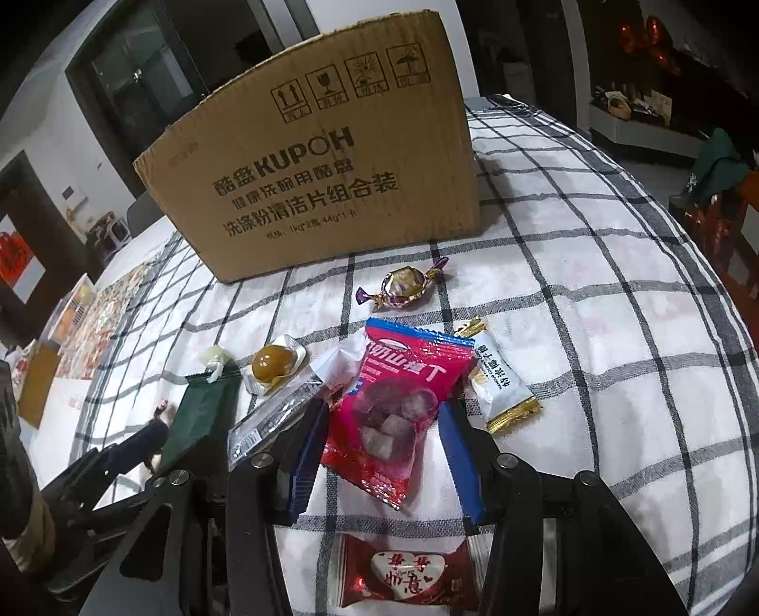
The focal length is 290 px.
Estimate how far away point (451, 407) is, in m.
0.108
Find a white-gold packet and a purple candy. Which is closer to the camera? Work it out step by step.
White-gold packet: at (501, 379), depth ≈ 12.0 cm
Purple candy: at (403, 285), depth ≈ 16.2 cm
Comparison: 12.0 < 16.2
Closer to the camera: white-gold packet
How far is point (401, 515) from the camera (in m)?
0.106
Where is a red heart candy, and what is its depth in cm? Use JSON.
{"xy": [408, 574], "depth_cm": 7.6}
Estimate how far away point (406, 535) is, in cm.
10.0
